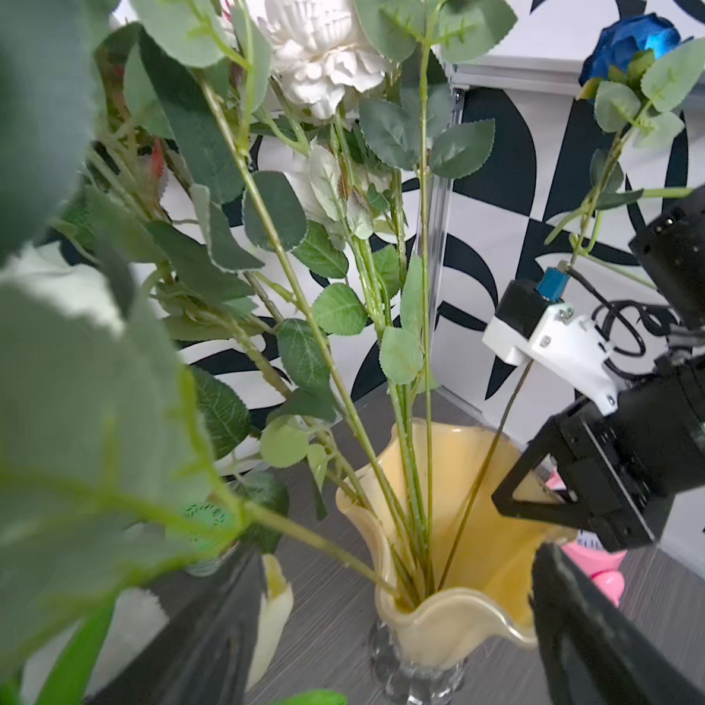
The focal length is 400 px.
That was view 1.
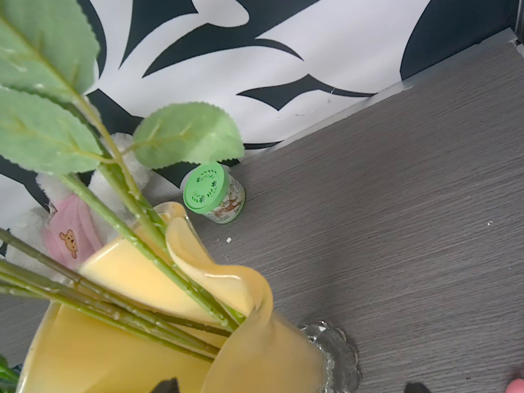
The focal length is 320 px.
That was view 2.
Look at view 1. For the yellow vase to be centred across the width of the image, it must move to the left.
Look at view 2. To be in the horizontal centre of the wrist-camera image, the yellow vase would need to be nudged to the right.
